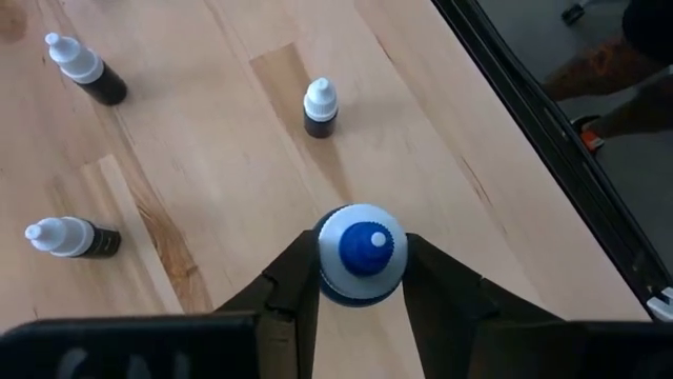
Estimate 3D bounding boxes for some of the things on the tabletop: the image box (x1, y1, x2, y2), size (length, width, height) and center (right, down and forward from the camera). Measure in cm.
black bottle with white cap: [25, 217, 121, 258], [1.7, 1.6, 4.4], [-11.9, 2.4, 16.1] cm
black bottle with white cap: [45, 33, 127, 105], [1.6, 1.6, 4.4], [-12.8, -6.1, 18.2] cm
black bottle with white cap: [303, 78, 339, 138], [1.7, 1.3, 4.5], [-0.8, -4.1, 18.4] cm

